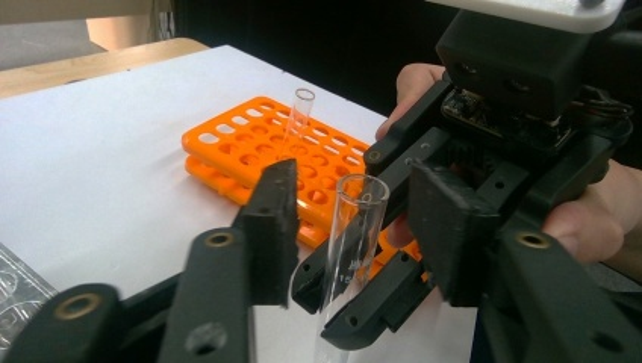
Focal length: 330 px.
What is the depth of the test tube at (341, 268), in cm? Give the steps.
Physical size ≈ 1.3 cm
Edge pixels: (326, 266), (368, 272)
Size in the image = √((368 − 326)² + (272 − 266)²) = 42 px
Depth = focal length × physical size / size in the image = 330 × 1.3 / 42 = 10.2 cm
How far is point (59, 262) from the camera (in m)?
0.220
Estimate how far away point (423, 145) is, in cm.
13.6
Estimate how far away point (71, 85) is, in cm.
38.4
